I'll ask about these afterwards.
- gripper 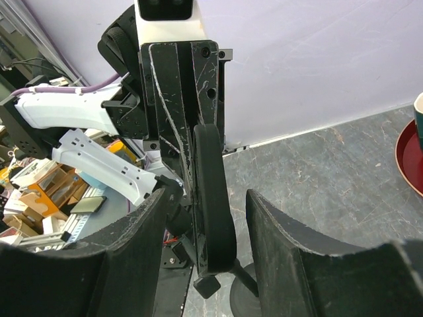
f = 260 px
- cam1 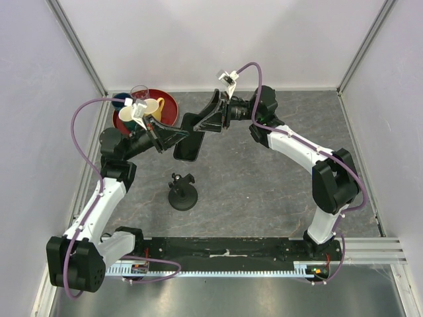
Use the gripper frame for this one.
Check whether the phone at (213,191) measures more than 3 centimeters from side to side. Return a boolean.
False
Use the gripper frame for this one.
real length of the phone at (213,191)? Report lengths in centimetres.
Roughly 7.1 centimeters.
